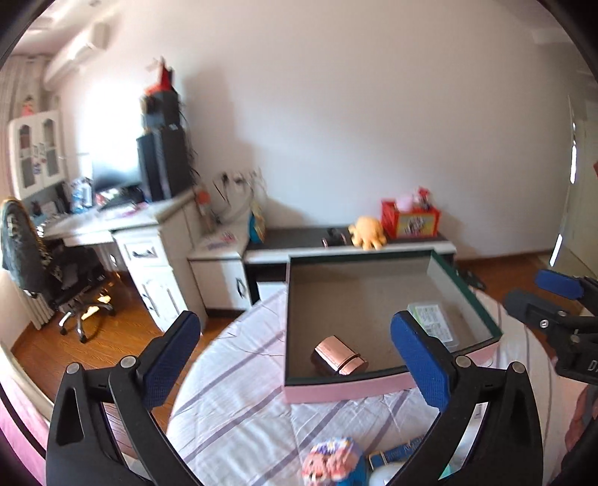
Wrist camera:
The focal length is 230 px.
Question: Say which is nearer to the lens: point 304,212 or point 372,242.
Answer: point 372,242

Question: Which has the larger distance to the camera, point 244,432 or point 220,82?
Answer: point 220,82

Question: Give an estimate of the distance between point 134,398 and point 244,432.
Answer: 20.5 cm

Question: What's the depth to point 227,72?
Answer: 102.7 cm

Question: nearer the camera? point 459,212 or point 134,398
Answer: point 134,398

Question: Point 227,72 from point 372,242, distance?
Answer: 128.2 cm

